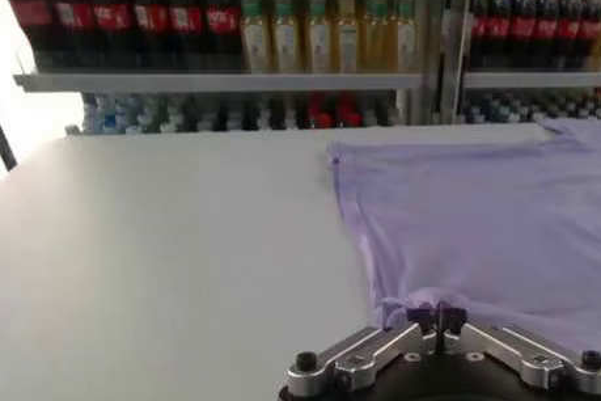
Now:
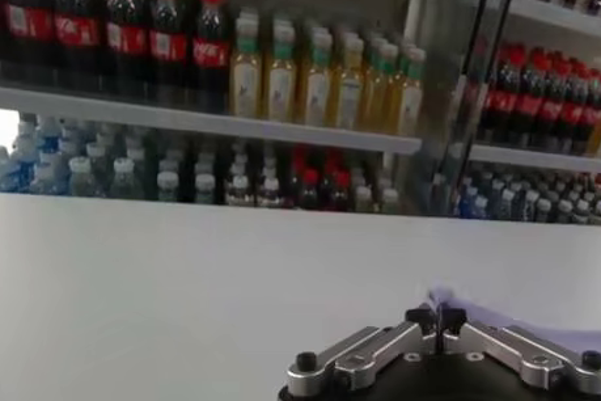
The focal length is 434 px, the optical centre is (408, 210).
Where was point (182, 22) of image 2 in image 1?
out of view
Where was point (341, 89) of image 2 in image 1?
[340, 36]
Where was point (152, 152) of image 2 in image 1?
[190, 118]
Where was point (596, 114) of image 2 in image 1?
[594, 27]
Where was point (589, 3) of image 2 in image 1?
out of view
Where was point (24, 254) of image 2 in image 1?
[98, 170]
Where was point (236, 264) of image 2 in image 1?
[242, 166]
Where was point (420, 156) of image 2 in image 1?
[425, 91]
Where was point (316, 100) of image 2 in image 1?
[319, 49]
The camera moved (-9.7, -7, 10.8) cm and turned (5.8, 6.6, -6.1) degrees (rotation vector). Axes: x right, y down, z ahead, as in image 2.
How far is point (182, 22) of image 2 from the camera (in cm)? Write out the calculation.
In image 1: out of view, so can't triangulate
Estimated depth ≈ 79.7 cm
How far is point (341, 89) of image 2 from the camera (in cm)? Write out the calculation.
In image 1: (340, 36)
Lens distortion: small
Without the rotation = (340, 36) rotated by (-5.8, -6.6, 6.1) degrees = (308, 73)
Shift in x = 308 - 341 = -33 px
Pixels from centre = 308 - 408 = -100 px
Depth = (focal length · move right - pixels from centre · move ahead) / shift = (434 · (-9.7) - (-100) · 10.8) / (-33) = (-4209.8 - (-1080)) / (-33) = -3129.8 / (-33) = 94.8 cm
